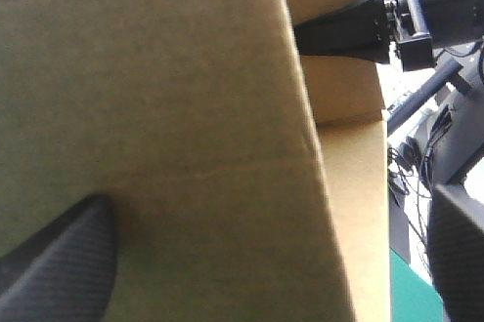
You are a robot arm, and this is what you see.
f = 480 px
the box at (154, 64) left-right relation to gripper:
Left.
